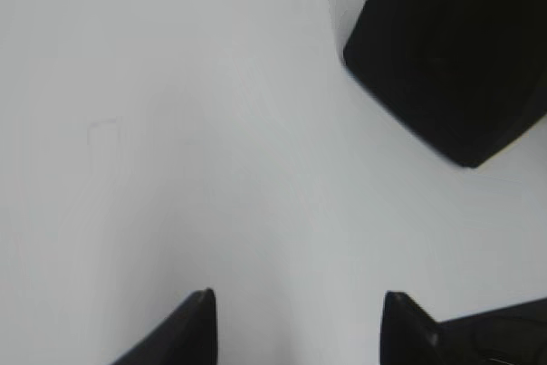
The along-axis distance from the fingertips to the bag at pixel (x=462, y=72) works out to twenty-one centimetres.
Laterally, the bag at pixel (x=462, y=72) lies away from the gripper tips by eleven centimetres right.
